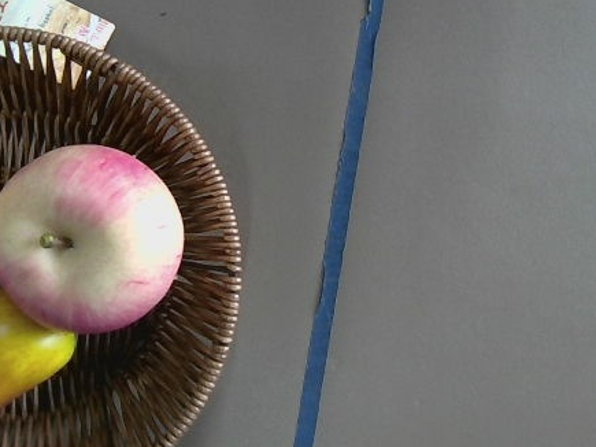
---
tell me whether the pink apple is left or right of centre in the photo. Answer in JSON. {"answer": "left"}
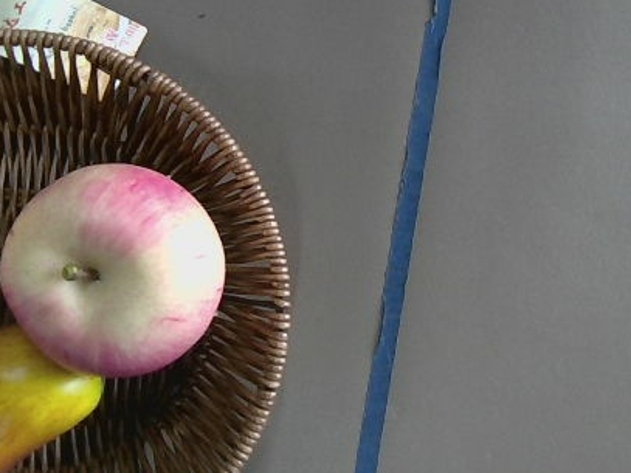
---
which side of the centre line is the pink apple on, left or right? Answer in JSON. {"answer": "left"}
